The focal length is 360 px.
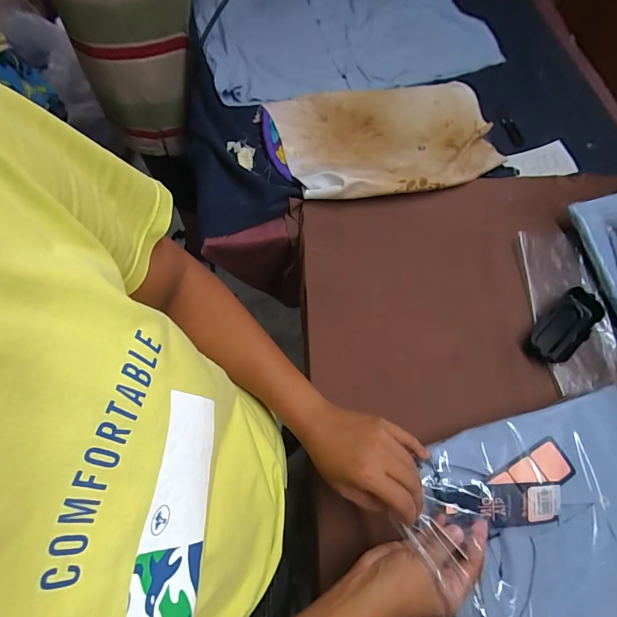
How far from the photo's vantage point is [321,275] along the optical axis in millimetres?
530

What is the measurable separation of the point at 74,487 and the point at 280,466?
0.686ft

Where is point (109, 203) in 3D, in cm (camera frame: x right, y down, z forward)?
(-12.5, -6.6, 22.6)

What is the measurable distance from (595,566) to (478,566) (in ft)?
0.460

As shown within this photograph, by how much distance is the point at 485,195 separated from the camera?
1.813 ft

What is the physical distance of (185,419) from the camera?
191mm

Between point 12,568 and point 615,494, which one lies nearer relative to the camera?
point 12,568

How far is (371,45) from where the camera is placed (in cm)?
84.5

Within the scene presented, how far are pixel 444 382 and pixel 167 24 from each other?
3.438 feet

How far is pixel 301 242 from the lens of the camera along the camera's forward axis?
1.804 ft

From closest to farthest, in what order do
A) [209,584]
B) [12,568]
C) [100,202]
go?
[12,568]
[100,202]
[209,584]

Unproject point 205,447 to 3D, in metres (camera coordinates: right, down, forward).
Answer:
(-0.059, 0.079, 0.203)

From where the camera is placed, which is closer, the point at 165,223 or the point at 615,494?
the point at 165,223

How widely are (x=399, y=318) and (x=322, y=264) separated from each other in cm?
13.7

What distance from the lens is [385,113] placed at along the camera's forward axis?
65.9 cm

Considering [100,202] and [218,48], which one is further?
[218,48]

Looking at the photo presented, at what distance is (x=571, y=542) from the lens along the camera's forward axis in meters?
0.372

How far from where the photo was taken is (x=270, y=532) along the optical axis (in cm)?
29.9

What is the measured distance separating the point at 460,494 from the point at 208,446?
28.5 centimetres

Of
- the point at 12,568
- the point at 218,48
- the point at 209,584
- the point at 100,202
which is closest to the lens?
the point at 12,568

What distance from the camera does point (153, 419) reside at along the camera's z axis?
0.173 metres

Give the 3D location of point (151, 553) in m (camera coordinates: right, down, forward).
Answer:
(-0.075, 0.118, 0.172)

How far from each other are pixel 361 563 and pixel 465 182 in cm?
54.8
